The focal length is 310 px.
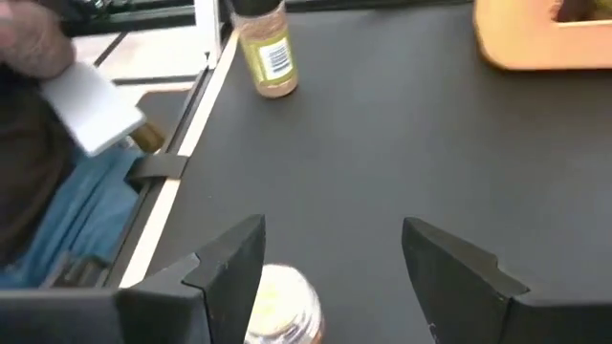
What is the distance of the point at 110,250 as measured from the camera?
0.803 ft

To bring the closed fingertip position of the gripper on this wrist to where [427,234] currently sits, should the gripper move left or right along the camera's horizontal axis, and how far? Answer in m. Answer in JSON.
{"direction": "right", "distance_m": 0.024}

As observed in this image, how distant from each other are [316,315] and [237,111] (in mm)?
221

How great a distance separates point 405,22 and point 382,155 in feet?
0.68

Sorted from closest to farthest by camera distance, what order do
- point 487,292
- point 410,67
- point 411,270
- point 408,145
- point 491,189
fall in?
point 487,292 → point 411,270 → point 491,189 → point 408,145 → point 410,67

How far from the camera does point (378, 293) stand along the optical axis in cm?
19.0

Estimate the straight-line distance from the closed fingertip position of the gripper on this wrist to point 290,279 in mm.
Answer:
49

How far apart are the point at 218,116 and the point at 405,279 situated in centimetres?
23.0

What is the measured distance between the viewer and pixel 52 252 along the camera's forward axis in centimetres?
27.1

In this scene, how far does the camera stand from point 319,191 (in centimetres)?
24.2

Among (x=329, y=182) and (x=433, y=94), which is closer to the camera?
(x=329, y=182)

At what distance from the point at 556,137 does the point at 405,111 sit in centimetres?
11.6

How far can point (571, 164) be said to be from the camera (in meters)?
0.22

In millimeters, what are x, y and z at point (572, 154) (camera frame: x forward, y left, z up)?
(229, -197, 14)

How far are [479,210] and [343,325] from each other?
0.395ft

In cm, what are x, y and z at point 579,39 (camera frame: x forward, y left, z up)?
(24.8, -21.9, 10.8)

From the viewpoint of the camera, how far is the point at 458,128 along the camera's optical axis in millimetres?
259

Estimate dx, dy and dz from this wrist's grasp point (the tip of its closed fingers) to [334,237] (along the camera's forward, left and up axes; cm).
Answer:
(10.8, -0.8, -2.7)

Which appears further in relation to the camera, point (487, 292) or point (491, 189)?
point (491, 189)

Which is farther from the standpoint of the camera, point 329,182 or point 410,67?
point 410,67

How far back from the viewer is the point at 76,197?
29.0 cm

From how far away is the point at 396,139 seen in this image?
0.859ft

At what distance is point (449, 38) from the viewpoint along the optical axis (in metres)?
0.34

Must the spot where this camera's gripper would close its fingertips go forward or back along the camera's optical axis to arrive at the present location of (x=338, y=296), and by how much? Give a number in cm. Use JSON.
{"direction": "forward", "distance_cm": 8.3}

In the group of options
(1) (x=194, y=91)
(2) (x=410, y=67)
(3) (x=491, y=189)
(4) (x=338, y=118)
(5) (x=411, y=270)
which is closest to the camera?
(5) (x=411, y=270)

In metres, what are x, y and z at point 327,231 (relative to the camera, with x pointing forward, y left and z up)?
(0.220, -0.014, -0.042)

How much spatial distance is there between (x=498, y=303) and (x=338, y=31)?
0.37 meters
